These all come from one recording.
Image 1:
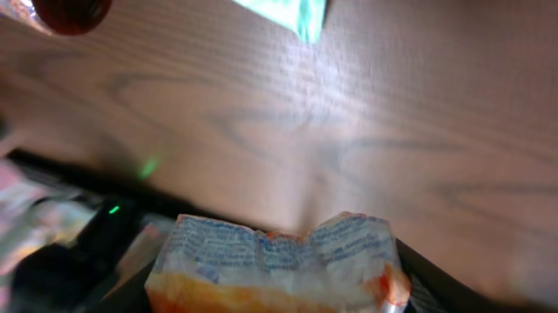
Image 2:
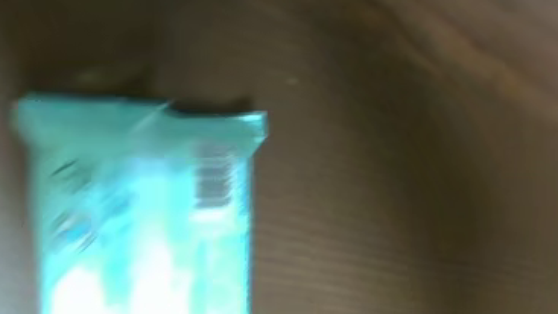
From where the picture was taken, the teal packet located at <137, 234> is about 6.7 inches away.
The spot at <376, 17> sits 9.0 inches from the camera.
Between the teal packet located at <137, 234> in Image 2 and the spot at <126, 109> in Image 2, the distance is 1.7 inches.
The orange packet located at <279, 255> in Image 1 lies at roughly 3.1 inches from the camera.
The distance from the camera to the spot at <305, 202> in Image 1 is 11.6 inches.
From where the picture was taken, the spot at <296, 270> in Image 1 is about 3.0 inches away.
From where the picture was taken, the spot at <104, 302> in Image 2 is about 6.6 inches away.
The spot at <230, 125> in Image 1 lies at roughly 9.8 inches from the camera.
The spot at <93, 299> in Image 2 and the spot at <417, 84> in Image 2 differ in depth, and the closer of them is the spot at <93, 299> in Image 2.
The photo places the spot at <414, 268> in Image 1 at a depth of 2.7 inches.
